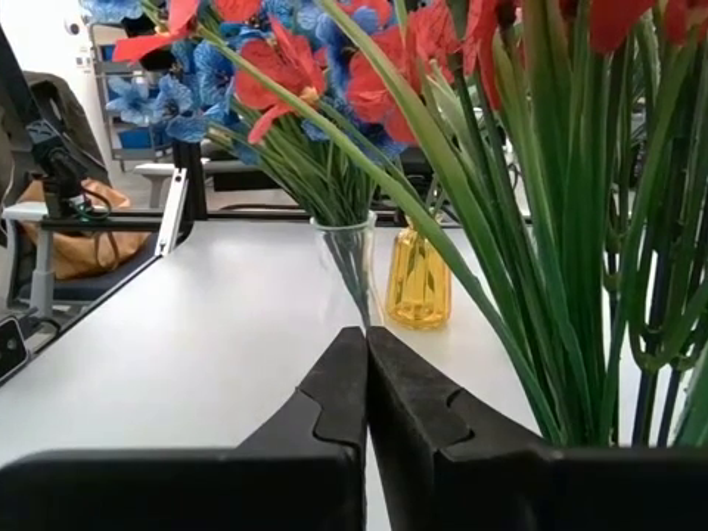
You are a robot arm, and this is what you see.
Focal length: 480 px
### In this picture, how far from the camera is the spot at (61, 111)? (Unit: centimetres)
156.0 centimetres

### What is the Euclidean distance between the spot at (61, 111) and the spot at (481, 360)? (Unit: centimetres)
170.7 centimetres

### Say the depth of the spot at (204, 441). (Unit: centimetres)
32.2 centimetres

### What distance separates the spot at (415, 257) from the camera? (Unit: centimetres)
45.9 centimetres

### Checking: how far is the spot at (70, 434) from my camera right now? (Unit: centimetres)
32.3 centimetres

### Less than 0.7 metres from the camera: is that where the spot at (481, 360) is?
Yes

